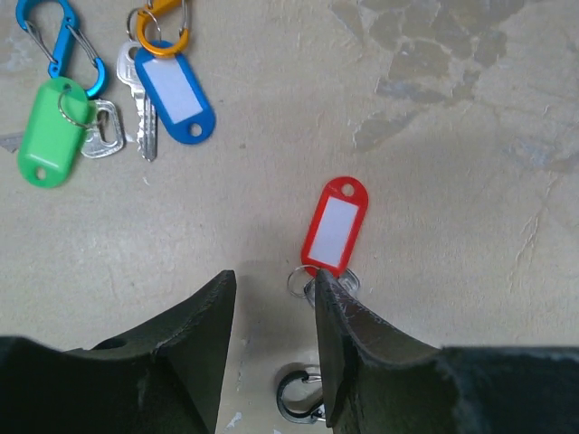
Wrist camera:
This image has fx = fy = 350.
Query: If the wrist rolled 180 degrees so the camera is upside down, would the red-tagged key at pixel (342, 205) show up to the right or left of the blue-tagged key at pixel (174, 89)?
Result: Left.
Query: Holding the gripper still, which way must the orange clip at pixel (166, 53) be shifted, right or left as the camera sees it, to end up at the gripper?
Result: Right.
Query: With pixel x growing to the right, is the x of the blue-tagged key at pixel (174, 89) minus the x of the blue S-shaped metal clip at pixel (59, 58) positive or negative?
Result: Positive.
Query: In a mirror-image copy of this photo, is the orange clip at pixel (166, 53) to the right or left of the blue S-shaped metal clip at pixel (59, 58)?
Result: Left.
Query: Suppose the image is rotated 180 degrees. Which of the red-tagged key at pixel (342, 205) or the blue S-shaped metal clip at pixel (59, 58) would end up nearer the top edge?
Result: The red-tagged key.
